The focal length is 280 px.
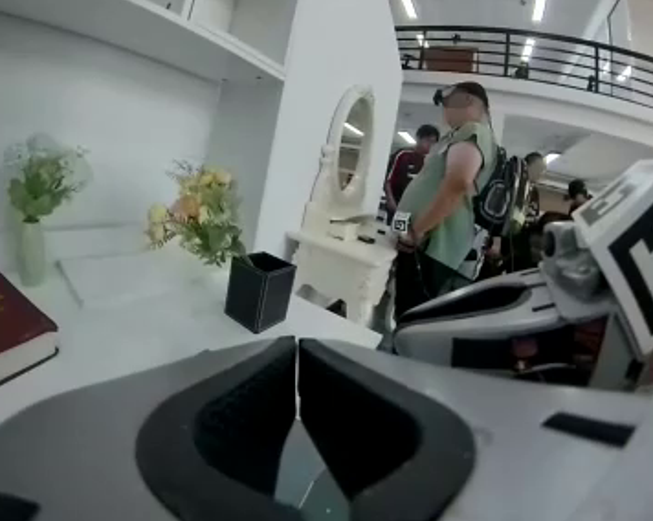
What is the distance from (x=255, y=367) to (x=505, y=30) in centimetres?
526.4

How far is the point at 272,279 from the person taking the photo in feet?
1.55

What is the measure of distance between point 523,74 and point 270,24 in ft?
14.74

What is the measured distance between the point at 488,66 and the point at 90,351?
16.815ft

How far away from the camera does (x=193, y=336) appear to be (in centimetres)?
43.5

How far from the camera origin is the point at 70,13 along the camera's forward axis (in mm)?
229

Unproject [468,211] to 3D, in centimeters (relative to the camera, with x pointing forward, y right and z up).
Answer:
(116.1, 63.2, 19.6)

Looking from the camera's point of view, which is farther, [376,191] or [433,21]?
[433,21]

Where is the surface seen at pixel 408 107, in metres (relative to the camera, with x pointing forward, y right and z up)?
(4.411, 1.534, 2.684)

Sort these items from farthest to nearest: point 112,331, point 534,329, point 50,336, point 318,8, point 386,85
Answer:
point 386,85, point 318,8, point 112,331, point 50,336, point 534,329

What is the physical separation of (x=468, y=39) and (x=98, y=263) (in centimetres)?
520.6

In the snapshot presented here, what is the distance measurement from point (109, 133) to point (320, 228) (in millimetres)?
998

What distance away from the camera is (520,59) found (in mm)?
3040

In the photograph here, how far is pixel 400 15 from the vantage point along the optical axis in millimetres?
3735

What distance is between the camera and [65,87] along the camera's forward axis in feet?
1.12

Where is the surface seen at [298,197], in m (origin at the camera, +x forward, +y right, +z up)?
(1.261, -0.131, 0.294)

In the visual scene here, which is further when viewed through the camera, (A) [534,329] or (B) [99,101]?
(B) [99,101]

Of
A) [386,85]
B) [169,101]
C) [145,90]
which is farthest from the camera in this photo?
[386,85]

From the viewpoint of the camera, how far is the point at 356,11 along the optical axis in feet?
3.71

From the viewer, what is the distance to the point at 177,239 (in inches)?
29.27

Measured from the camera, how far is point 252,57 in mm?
462

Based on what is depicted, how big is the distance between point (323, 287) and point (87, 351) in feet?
3.30
